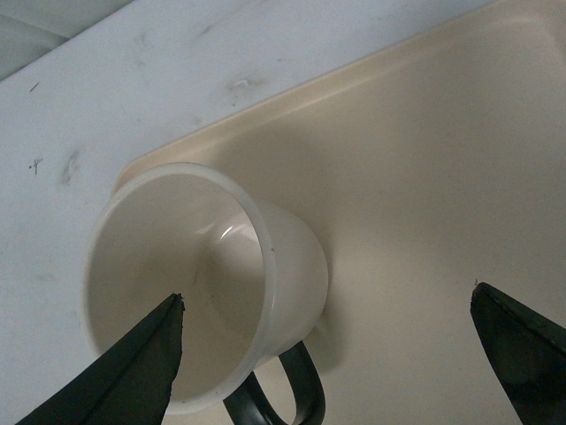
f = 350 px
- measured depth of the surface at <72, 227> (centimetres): 28.7
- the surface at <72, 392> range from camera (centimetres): 6.8
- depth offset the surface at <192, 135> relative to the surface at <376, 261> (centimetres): 5.2
